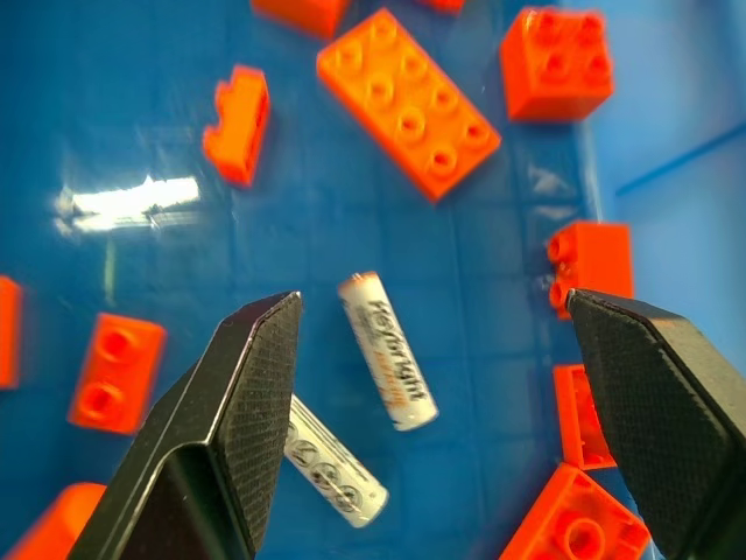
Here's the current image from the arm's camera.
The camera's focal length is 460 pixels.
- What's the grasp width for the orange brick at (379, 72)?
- About 32 millimeters
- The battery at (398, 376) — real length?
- About 48 millimeters
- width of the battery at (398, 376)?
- About 13 millimeters
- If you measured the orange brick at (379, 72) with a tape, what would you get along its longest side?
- About 62 millimeters
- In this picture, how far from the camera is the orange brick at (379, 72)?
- About 152 millimeters
